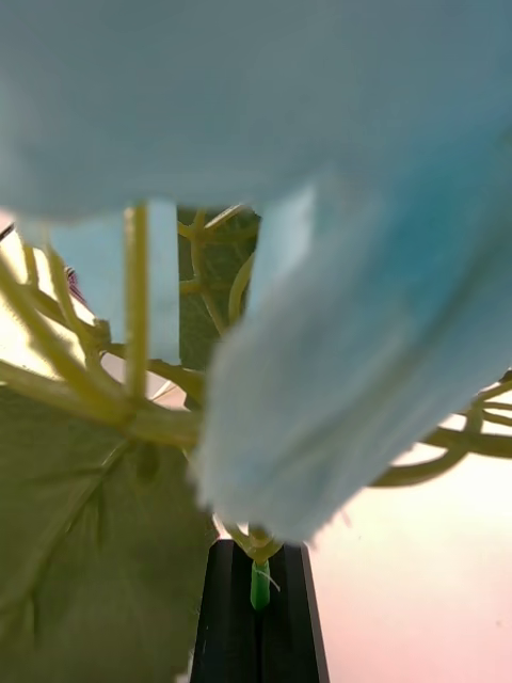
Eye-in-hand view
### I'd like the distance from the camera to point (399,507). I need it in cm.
The depth is 40.5 centimetres.

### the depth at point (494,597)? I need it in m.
0.303 metres.

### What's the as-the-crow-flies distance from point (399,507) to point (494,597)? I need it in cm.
Close to 11.0 centimetres.

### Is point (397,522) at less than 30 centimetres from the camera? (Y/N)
N

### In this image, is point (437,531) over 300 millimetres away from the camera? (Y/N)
Y

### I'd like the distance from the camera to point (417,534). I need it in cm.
I'd estimate 37.5 centimetres.

